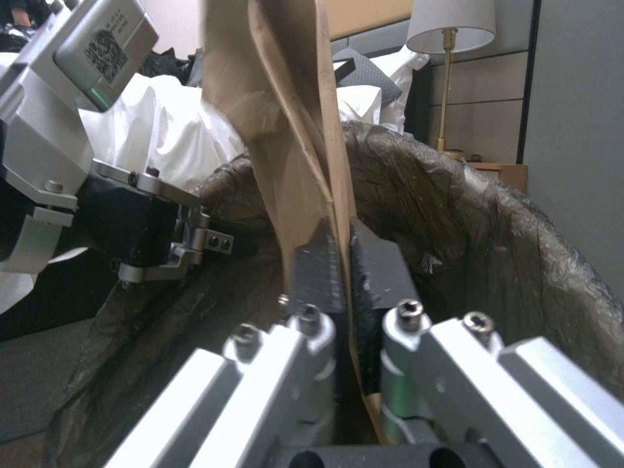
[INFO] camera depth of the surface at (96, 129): 47.2 centimetres
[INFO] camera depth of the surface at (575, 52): 101.9 centimetres
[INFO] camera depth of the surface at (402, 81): 117.4 centimetres
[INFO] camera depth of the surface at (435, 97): 131.2 centimetres
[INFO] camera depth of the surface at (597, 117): 100.0 centimetres
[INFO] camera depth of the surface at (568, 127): 105.2 centimetres
